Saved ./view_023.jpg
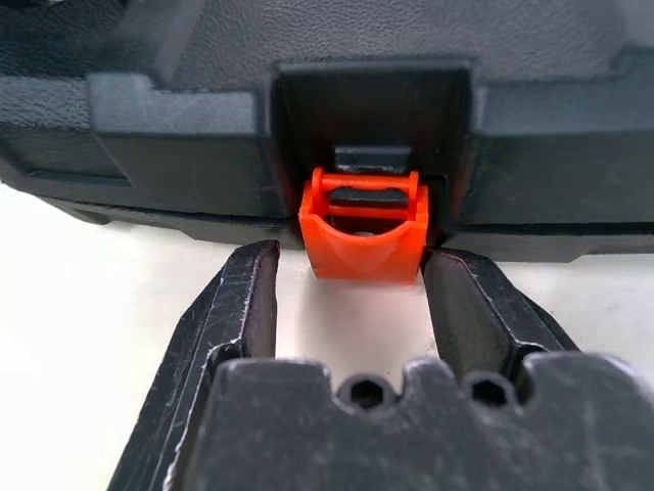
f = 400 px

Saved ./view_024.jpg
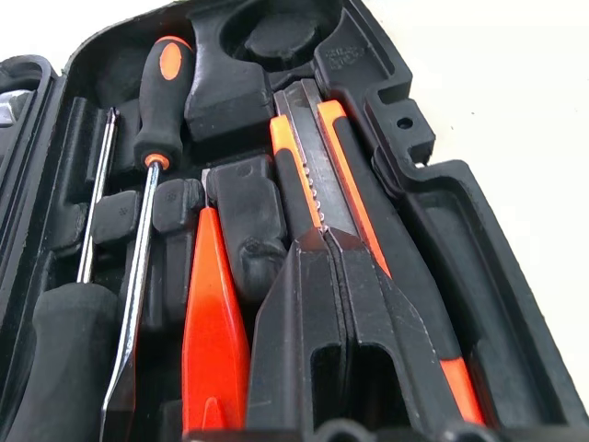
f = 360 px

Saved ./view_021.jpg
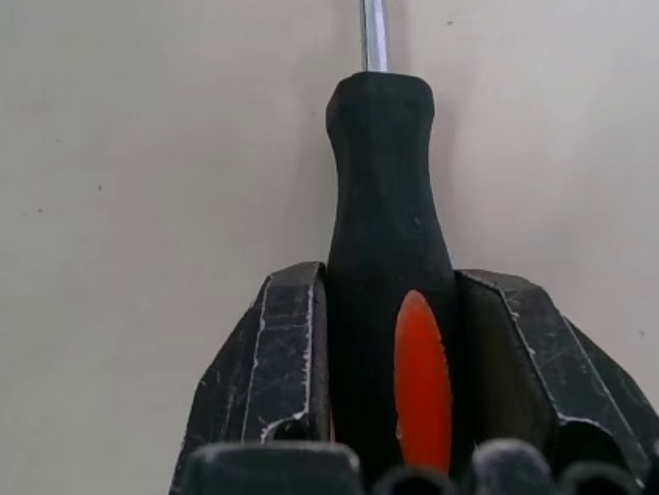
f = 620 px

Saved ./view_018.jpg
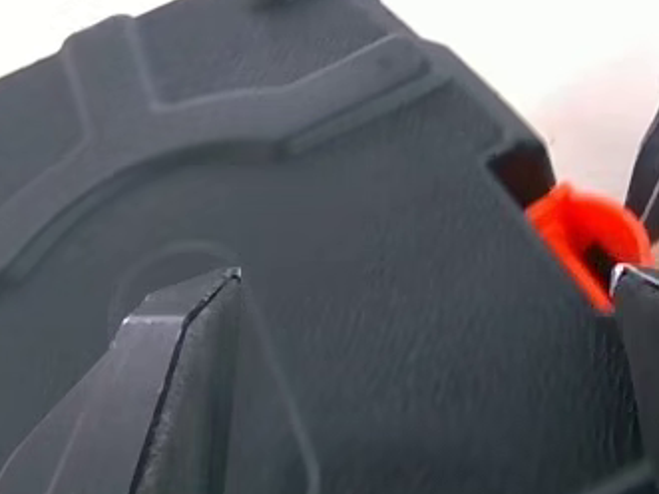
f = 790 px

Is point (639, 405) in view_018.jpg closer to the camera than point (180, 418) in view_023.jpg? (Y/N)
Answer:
N.
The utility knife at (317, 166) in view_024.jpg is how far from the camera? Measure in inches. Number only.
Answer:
4.9
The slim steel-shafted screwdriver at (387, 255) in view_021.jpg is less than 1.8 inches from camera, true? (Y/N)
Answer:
N.
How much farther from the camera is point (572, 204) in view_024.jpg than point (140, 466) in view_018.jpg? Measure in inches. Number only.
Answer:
2.2
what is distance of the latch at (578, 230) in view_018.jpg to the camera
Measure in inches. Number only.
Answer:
5.2
